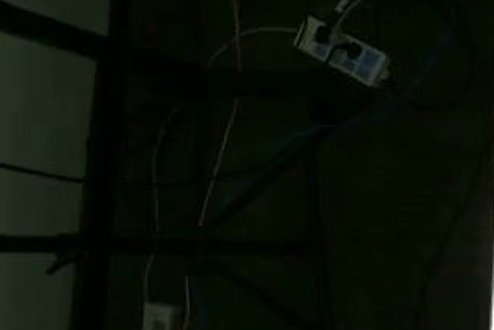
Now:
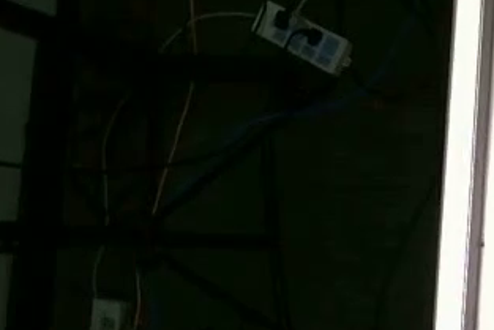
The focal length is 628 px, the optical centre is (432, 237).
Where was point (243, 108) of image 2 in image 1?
[286, 120]
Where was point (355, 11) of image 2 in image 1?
[393, 26]
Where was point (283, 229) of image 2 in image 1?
[325, 236]
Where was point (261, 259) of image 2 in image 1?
[304, 265]
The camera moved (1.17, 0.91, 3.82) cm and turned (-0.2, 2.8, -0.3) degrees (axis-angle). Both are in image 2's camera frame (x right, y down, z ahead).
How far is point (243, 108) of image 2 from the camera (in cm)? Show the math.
Same point in image 1: (286, 120)
Lens distortion: small
Corrected for the turn = (286, 120) rotated by (0.2, -2.8, 0.3) degrees = (254, 115)
Disparity in x = 254 - 243 = 11 px
Pixels from centre = 254 - 432 = -178 px
Depth = (focal length · move right - pixels from centre · move ahead) / disparity = (628 · 1.17 - (-178) · 3.82) / 11 = (734.76 - (-679.96)) / 11 = 1414.72 / 11 = 128.6 cm
